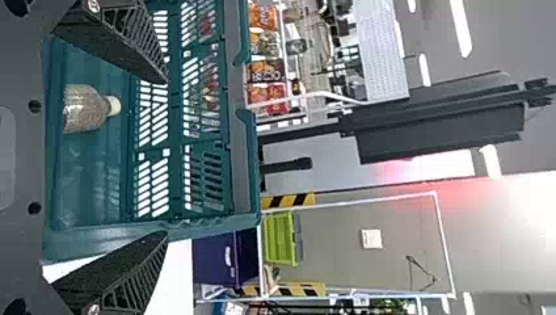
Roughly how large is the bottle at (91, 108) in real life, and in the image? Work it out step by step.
True size ≈ 8.9 cm
Endpoints: (64, 108), (121, 108)
Size in pixels = 121 − 64 = 57 px
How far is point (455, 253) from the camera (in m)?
1.789
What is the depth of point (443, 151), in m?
1.359
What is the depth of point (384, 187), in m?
2.010
